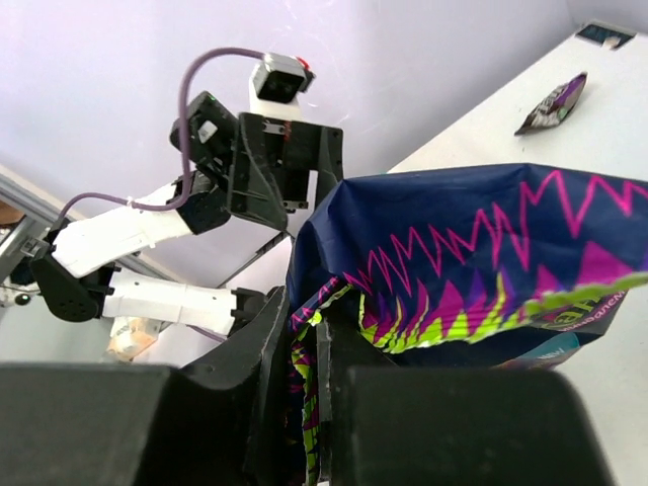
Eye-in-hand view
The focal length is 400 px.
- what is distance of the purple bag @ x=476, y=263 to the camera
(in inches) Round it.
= 5
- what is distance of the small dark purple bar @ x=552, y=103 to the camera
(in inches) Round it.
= 25
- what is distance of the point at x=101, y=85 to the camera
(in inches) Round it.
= 28
